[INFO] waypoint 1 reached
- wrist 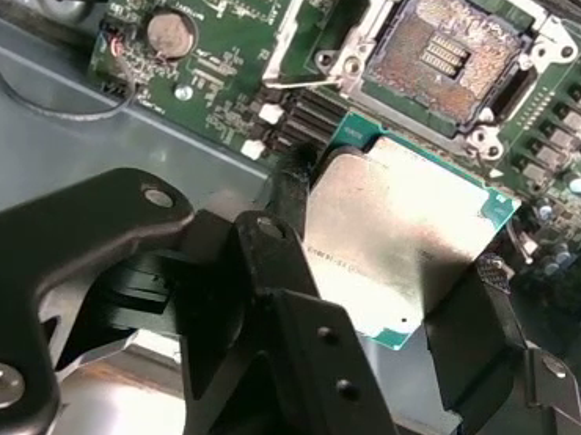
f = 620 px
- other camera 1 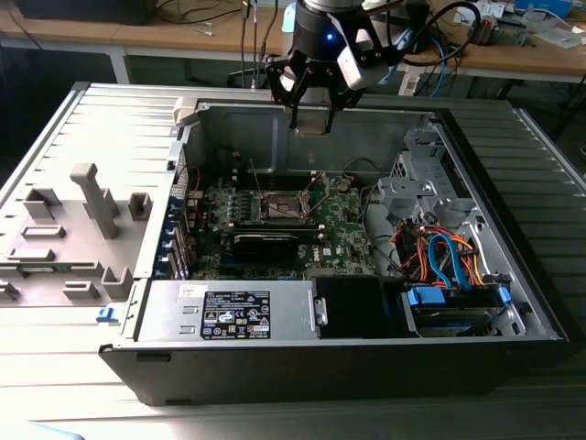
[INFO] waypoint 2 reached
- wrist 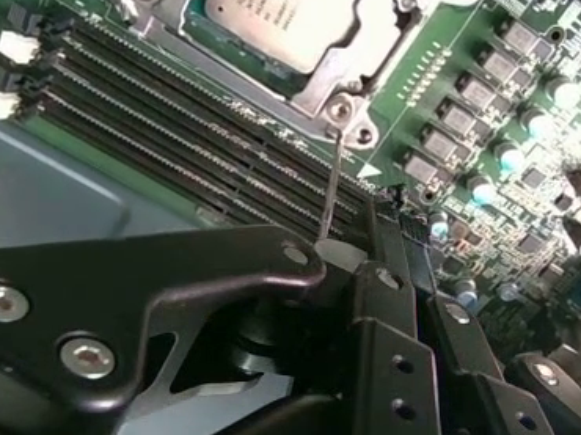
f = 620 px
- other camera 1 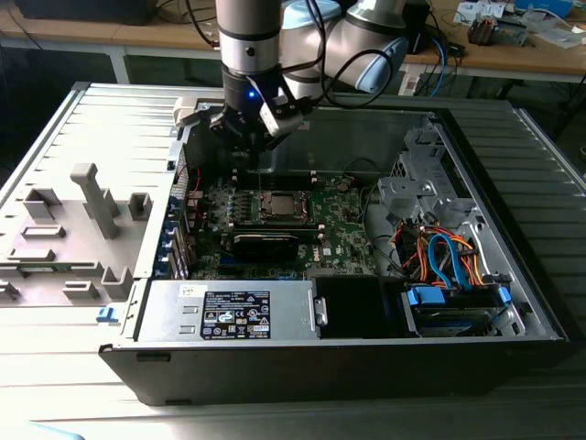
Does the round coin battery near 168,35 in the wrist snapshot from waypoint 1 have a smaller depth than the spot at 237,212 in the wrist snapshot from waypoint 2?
no
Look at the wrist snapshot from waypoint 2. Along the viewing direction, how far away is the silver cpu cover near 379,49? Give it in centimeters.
19.6 centimeters
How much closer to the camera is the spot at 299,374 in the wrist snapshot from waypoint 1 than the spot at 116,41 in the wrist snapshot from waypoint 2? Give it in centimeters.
13.1 centimeters
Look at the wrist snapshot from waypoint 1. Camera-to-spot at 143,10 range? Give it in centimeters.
29.0 centimeters
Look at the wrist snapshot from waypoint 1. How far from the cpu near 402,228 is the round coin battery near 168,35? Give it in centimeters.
18.1 centimeters
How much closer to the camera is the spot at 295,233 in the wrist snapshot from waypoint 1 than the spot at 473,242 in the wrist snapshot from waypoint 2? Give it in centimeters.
10.9 centimeters
